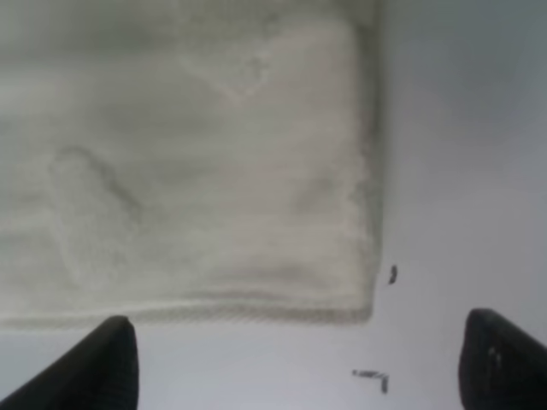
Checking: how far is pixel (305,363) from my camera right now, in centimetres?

17.0

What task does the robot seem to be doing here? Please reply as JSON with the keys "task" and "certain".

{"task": "handling a cloth, perhaps folding or picking it up", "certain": false}

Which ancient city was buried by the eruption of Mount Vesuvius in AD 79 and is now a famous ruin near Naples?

Pompeii

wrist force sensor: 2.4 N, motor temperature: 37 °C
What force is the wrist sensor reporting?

2.4 N

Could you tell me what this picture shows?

A blurry close-up shows a pale cloth lying on a light surface with a few small dark marks, and two dark gripper fingertips at the bottom edge.

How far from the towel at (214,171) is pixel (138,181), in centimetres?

2.3

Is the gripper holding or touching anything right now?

No, the gripper doesn't appear to be holding anything.

